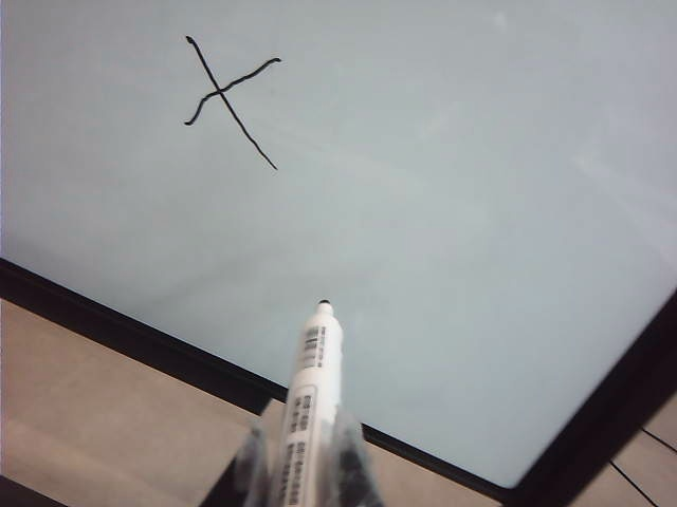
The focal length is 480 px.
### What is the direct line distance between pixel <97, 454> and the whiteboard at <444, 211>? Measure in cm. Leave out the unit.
106

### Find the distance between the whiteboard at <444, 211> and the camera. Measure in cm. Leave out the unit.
31

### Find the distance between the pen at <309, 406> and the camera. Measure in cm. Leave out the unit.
11

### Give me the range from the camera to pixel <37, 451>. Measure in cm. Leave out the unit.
101

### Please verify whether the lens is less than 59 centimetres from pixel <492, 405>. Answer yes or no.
Yes

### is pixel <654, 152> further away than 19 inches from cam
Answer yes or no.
No

